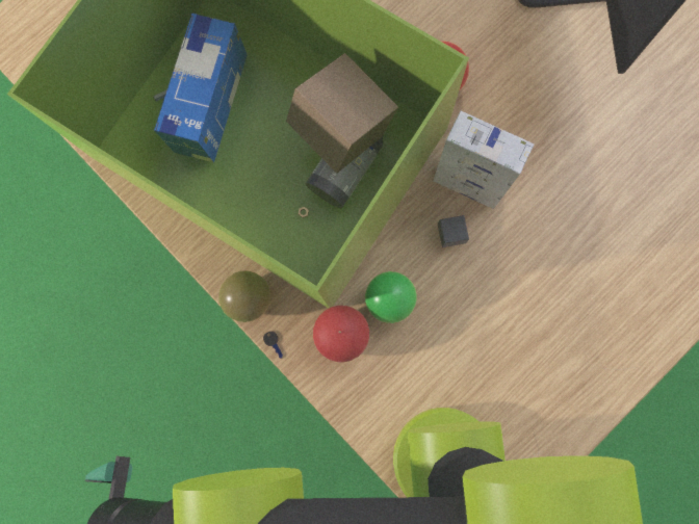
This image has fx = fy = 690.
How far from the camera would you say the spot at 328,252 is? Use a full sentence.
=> The distance from the camera to the spot at 328,252 comes out to 933 millimeters.
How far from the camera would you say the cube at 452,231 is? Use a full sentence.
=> The distance from the camera to the cube at 452,231 comes out to 901 millimeters.
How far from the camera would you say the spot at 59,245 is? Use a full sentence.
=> The distance from the camera to the spot at 59,245 comes out to 1724 millimeters.
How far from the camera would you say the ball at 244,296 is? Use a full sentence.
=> The distance from the camera to the ball at 244,296 comes out to 864 millimeters.
